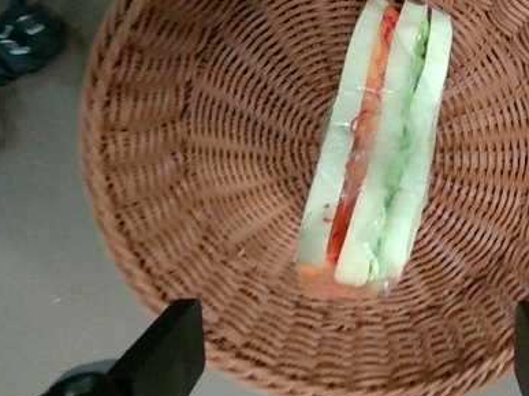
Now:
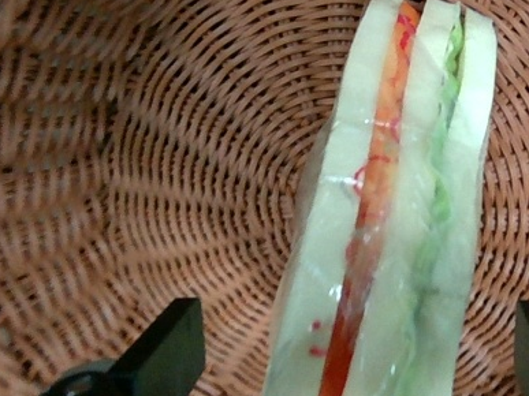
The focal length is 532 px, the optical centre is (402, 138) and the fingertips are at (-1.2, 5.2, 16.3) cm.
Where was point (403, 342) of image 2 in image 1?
[378, 216]
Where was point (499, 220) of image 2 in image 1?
[464, 159]
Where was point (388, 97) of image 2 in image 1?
[375, 72]
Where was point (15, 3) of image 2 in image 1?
[130, 18]
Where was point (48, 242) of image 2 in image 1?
[150, 180]
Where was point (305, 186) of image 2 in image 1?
[322, 133]
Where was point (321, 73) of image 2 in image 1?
[334, 56]
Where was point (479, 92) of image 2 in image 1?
[437, 67]
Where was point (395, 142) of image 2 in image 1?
[378, 101]
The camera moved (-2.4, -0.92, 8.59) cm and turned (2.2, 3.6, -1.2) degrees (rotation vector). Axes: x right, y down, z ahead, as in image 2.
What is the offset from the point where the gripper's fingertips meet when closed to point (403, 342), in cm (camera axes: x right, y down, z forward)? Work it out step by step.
Match in image 1: (378, 216)
Lens distortion: small
With the camera's turn undone = (378, 216) rotated by (-2.2, -3.6, 1.2) degrees = (342, 237)
Shift in y = 237 - 342 = -105 px
Pixels from centre = 237 - 138 = 99 px
Depth = (focal length * move down - pixels from centre * move ahead) / shift = (532 * (-0.92) - 99 * 8.59) / (-105) = (-489.44 - 850.41) / (-105) = -1339.85 / (-105) = 12.8 cm
Right of the camera = (x - centre x) * depth / focal length = (403 - 402) * 12.8 / 532 = 0.0 cm
Down from the camera = (y - centre y) * depth / focal length = (342 - 138) * 12.8 / 532 = 4.9 cm
Offset = (right, down, depth) - fingertips = (0.0, 4.9, 12.8) - (-1.2, 5.2, 16.3) = (1.2, -0.3, -3.5) cm
Between the fingers? maybe
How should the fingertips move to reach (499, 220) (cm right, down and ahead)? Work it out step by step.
Match in image 1: (464, 159)
Lens distortion: small
With the camera's turn undone = (464, 159) rotated by (-2.2, -3.6, 1.2) degrees = (430, 180)
Shift in x = 430 - 499 = -69 px
Pixels from centre = 430 - 402 = 28 px
Depth = (focal length * move right - pixels from centre * move ahead) / shift = (532 * (-2.4) - 28 * 8.59) / (-69) = (-1276.8 - 240.52) / (-69) = -1517.32 / (-69) = 22.0 cm
Right of the camera = (x - centre x) * depth / focal length = (499 - 402) * 22.0 / 532 = 4.0 cm
Down from the camera = (y - centre y) * depth / focal length = (220 - 138) * 22.0 / 532 = 3.4 cm
Offset = (right, down, depth) - fingertips = (4.0, 3.4, 22.0) - (-1.2, 5.2, 16.3) = (5.2, -1.8, 5.7) cm
Between the fingers? no
